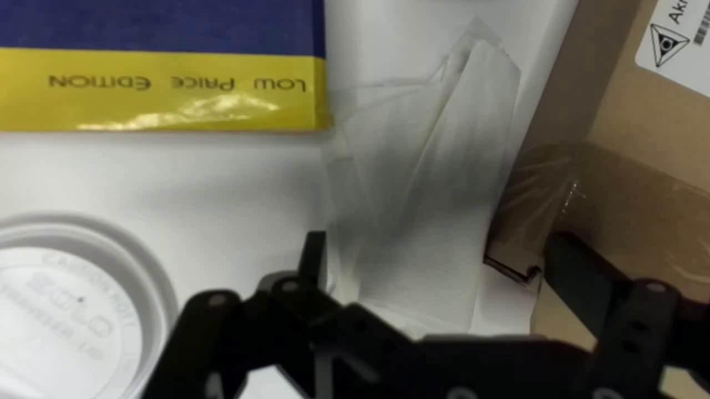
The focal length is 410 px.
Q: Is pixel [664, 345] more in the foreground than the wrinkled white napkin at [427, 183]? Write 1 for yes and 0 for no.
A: 1
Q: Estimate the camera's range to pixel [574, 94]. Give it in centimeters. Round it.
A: 17 cm.
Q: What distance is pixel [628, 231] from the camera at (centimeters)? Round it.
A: 16 cm.
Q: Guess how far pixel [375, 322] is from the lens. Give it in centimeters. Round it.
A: 9 cm.
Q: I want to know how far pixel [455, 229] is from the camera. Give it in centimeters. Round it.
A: 19 cm.
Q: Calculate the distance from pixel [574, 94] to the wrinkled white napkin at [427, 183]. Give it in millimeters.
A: 71 mm.
